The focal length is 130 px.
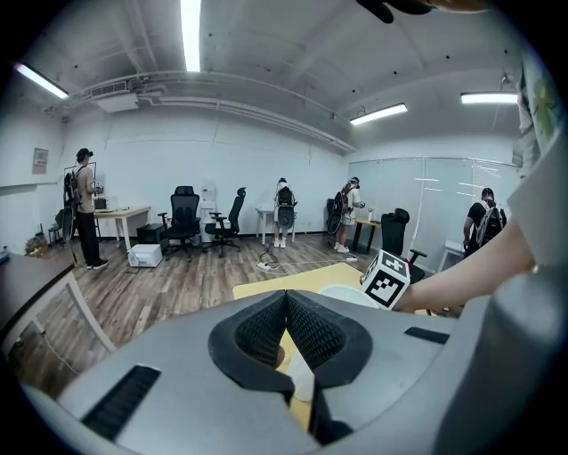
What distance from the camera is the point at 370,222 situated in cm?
315.3

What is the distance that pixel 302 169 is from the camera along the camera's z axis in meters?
3.840

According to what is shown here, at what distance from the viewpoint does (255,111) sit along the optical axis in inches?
92.21

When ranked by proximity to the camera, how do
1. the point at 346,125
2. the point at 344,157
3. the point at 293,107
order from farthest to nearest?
the point at 344,157 > the point at 346,125 > the point at 293,107

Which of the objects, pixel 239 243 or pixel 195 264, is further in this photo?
pixel 239 243

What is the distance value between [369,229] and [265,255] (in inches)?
120.98

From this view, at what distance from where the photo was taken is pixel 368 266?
250.6cm

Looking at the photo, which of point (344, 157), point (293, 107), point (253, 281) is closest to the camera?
point (253, 281)

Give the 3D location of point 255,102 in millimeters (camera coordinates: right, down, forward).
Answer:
(-734, -3116, 2615)

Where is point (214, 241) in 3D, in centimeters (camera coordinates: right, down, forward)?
(-152.6, 31.4, 276.0)

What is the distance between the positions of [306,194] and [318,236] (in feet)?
4.639

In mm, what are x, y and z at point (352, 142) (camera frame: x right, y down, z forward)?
(2427, -2987, 3980)

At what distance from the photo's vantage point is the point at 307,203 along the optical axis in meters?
4.210

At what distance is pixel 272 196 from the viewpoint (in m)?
3.617

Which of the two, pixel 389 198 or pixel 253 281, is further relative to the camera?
pixel 389 198

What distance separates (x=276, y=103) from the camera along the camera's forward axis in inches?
110.83

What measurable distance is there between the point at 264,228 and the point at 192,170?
84.77 inches

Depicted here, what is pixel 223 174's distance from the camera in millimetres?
2922

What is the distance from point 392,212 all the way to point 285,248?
3073mm

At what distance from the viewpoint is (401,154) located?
267.9cm

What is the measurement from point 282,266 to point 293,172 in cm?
273.0

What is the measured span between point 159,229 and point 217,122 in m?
2.693

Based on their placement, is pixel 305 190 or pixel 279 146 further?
pixel 305 190
